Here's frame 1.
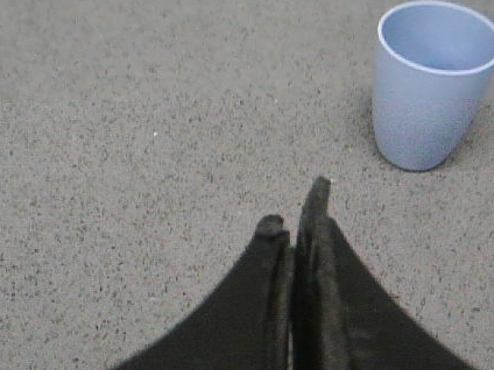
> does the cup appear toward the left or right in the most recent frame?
Right.
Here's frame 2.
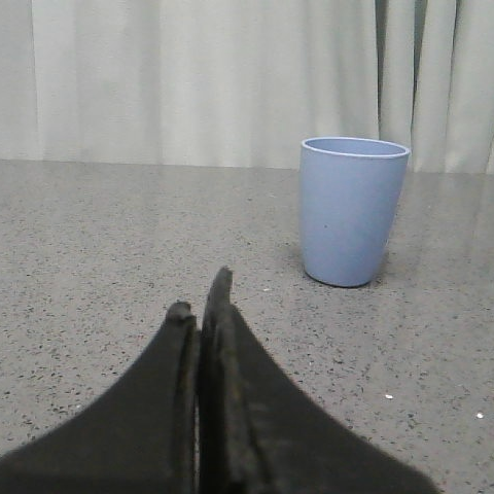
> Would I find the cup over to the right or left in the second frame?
Right.
